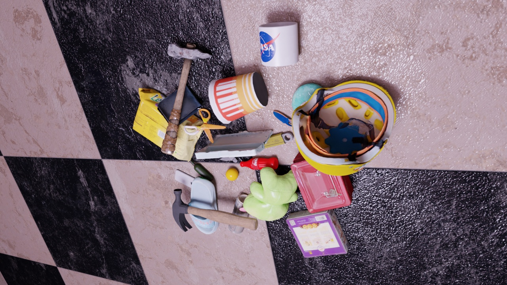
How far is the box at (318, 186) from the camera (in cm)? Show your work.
Edges: (297, 183), (351, 183)
Real size parallel to the image plane ~ 14.6 cm
Apparent size = 351 - 297 = 54 px
Focal length ~ 360 px
Distance = focal length * real size / apparent size = 360 * 14.6 / 54 = 97.3 cm
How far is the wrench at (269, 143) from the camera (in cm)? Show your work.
Edges: (222, 160), (292, 133)
Real size parallel to the image plane ~ 22.3 cm
Apparent size = sqrt((292 - 222)**2 + (160 - 133)**2) = 75 px
Distance = focal length * real size / apparent size = 360 * 22.3 / 75 = 107.0 cm
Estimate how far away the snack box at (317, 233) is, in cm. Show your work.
Edges: (289, 214), (346, 253)
Real size parallel to the image plane ~ 20.8 cm
Apparent size = sqrt((346 - 289)**2 + (253 - 214)**2) = 69 px
Distance = focal length * real size / apparent size = 360 * 20.8 / 69 = 108.5 cm
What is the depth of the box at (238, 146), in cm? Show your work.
Edges: (195, 152), (264, 147)
Real size parallel to the image plane ~ 19.7 cm
Apparent size = sqrt((264 - 195)**2 + (152 - 147)**2) = 69 px
Distance = focal length * real size / apparent size = 360 * 19.7 / 69 = 102.8 cm
